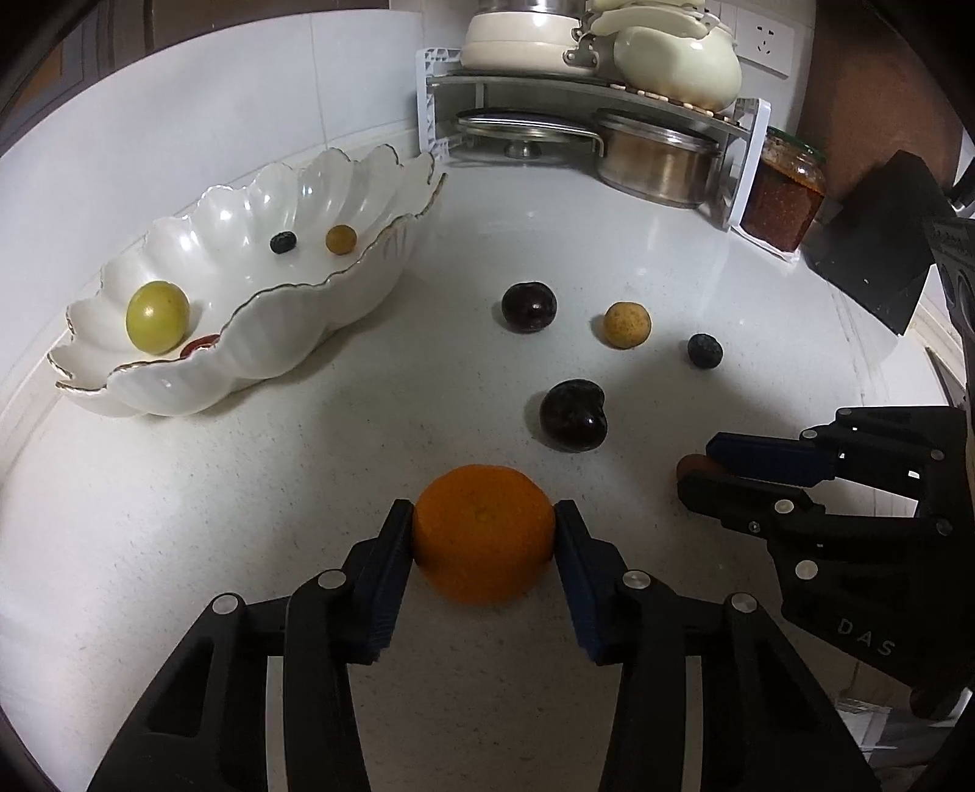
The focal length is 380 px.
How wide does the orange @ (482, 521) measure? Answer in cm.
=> 4.1 centimetres
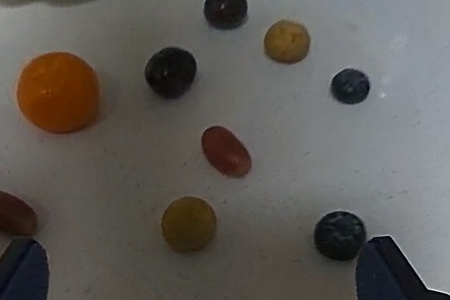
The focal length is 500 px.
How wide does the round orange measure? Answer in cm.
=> 4.5 centimetres
